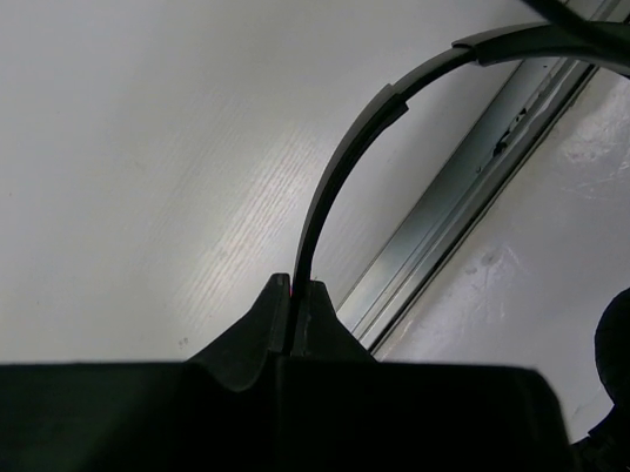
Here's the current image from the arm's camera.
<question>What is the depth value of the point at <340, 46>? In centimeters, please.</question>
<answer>Around 31.6 centimeters.</answer>
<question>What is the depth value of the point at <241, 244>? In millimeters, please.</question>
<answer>Its depth is about 348 millimeters.</answer>
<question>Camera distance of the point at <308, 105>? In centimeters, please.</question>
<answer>32.5 centimeters, roughly.</answer>
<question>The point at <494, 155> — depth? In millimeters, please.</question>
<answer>Roughly 318 millimeters from the viewpoint.</answer>
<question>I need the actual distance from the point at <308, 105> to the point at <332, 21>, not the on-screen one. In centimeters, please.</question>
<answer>5.7 centimeters</answer>
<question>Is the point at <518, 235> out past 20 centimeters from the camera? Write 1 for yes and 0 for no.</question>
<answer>1</answer>
